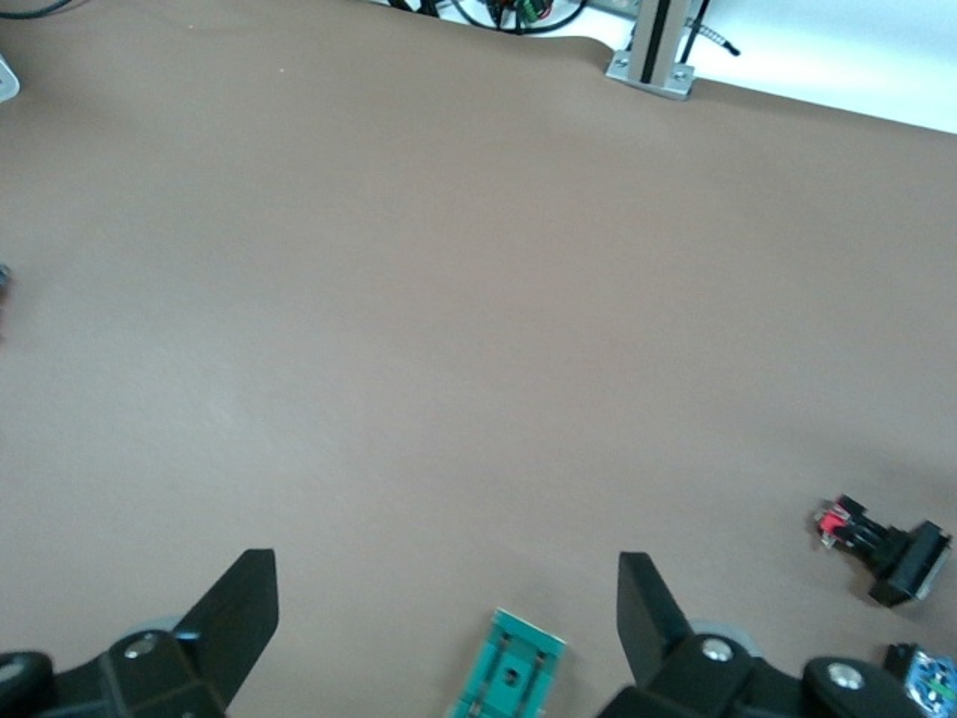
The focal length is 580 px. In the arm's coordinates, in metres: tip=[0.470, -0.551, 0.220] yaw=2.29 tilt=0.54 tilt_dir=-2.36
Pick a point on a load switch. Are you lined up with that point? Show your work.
Load switch: pixel (512, 676)
Going straight down, the gripper lands at: (482, 618)
Gap right in the picture ≈ 0.018 m
Gap up in the picture ≈ -0.031 m
Picture right, in the arm's axes = (cos(yaw), sin(yaw)) = (cos(2.29), sin(2.29)) = (-0.659, 0.752)
Picture up, in the arm's axes = (-sin(yaw), cos(yaw)) = (-0.752, -0.659)
Move = gap right × picture right + gap up × picture up = 0.018 × (-0.659, 0.752) + (-0.031) × (-0.752, -0.659) = (0.011, 0.034) m
Target = tip + move = (0.470, -0.551) + (0.011, 0.034) = (0.481, -0.517) m
Length of the move = √(0.011² + 0.034²) = 0.036 m
Lined up (within 0.02 m)? 0.036 ≥ 0.02, so no
